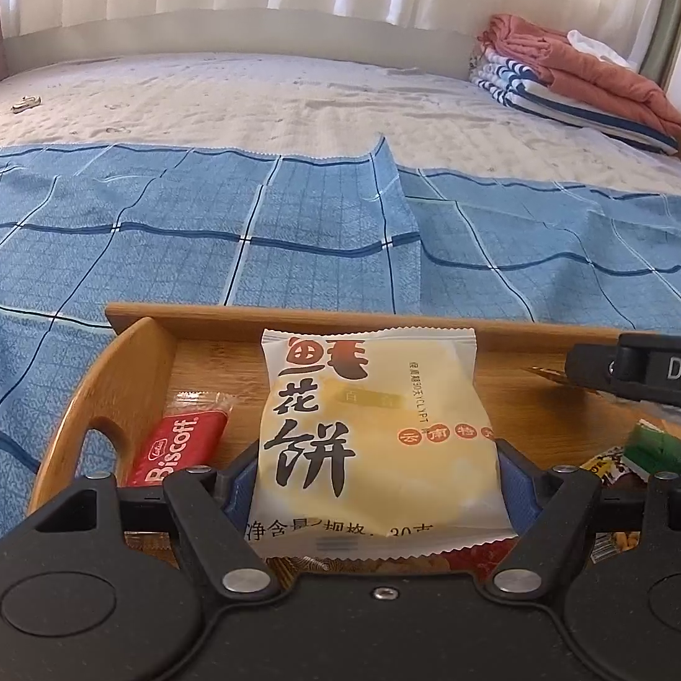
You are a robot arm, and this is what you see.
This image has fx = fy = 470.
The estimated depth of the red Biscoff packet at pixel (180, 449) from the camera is 16.6 centimetres.
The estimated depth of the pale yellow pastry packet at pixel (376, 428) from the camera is 14.1 centimetres.
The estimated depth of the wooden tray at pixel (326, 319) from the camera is 24.9 centimetres.
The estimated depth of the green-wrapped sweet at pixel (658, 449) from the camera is 20.8 centimetres.
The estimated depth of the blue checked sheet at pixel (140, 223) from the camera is 31.7 centimetres.
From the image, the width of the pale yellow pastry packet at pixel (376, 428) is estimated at 7.1 centimetres.
